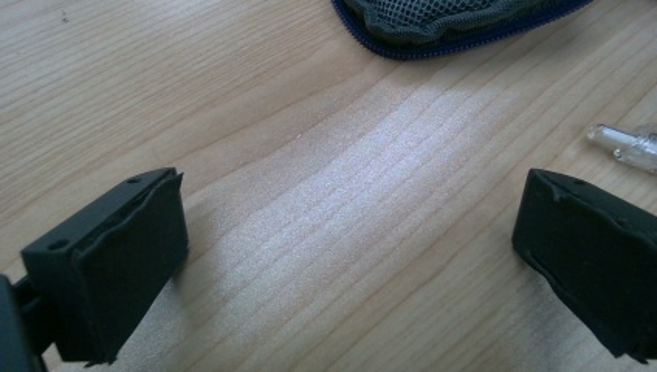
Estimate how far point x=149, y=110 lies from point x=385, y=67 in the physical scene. 83 mm
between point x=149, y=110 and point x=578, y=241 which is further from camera Point x=149, y=110
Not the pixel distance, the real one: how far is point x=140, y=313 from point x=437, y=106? 104 mm
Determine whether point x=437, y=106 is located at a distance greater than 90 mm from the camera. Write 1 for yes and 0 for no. 1
